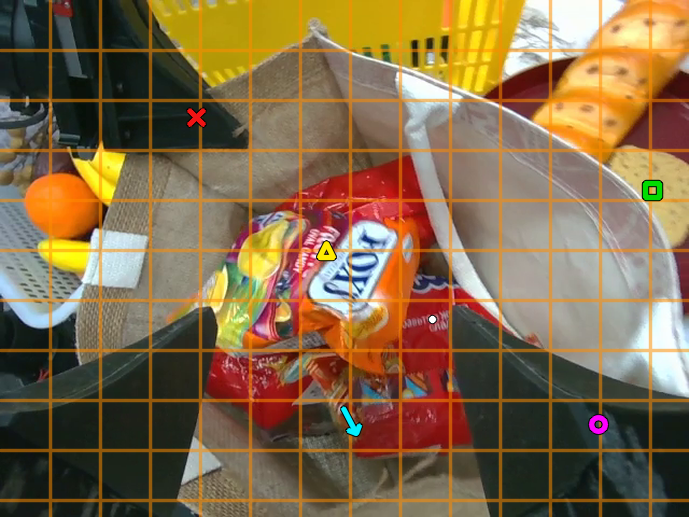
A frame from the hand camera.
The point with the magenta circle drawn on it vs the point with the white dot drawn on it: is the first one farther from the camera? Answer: nope
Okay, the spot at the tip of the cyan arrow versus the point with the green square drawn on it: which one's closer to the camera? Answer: Pretty sure it's the spot at the tip of the cyan arrow.
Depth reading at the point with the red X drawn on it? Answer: Close to 26.0 centimeters.
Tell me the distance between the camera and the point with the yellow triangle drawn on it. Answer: The depth is 27.1 centimeters.
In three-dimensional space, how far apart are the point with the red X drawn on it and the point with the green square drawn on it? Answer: They're about 40.2 centimeters apart.
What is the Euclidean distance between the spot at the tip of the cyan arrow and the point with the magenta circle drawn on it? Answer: That's roughly 23.4 centimeters.
